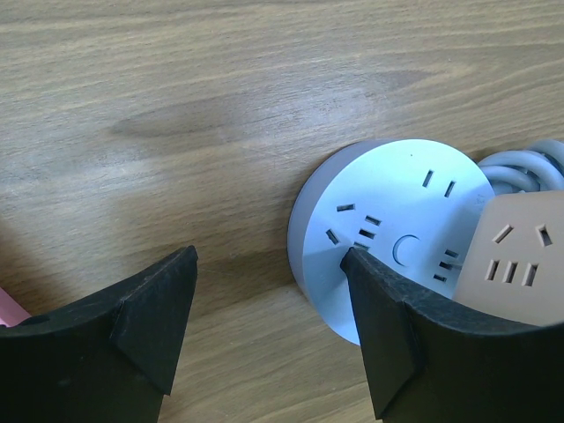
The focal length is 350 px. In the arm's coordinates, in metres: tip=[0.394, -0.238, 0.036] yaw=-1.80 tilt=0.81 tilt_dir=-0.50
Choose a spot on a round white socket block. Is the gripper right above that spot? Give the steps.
Round white socket block: at (404, 200)
Going straight down, the gripper lands at: (261, 244)
Error right in the image ≈ 0.057 m
Error up in the image ≈ 0.023 m
Image right, in the arm's axes = (cos(yaw), sin(yaw)) = (cos(-1.80), sin(-1.80)) = (-0.227, -0.974)
Image up, in the arm's axes = (-sin(yaw), cos(yaw)) = (0.974, -0.227)
Move = error right × image right + error up × image up = 0.057 × (-0.227, -0.974) + 0.023 × (0.974, -0.227) = (0.009, -0.061) m
New position = tip + move = (0.394, -0.238) + (0.009, -0.061) = (0.403, -0.299) m
Distance to move = √(0.009² + (-0.061)²) = 0.062 m
Lined up (within 0.02 m)? 0.062 ≥ 0.02, so no
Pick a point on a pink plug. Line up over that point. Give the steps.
Pink plug: at (12, 315)
Going straight down, the gripper lands at: (261, 244)
Error right in the image ≈ -0.099 m
Error up in the image ≈ -0.017 m
Image right, in the arm's axes = (cos(yaw), sin(yaw)) = (cos(-1.80), sin(-1.80)) = (-0.227, -0.974)
Image up, in the arm's axes = (-sin(yaw), cos(yaw)) = (0.974, -0.227)
Move = error right × image right + error up × image up = -0.099 × (-0.227, -0.974) + (-0.017) × (0.974, -0.227) = (0.006, 0.100) m
New position = tip + move = (0.394, -0.238) + (0.006, 0.100) = (0.400, -0.138) m
Distance to move = √(0.006² + 0.100²) = 0.100 m
Lined up before moving (within 0.02 m)? 0.100 ≥ 0.02, so no
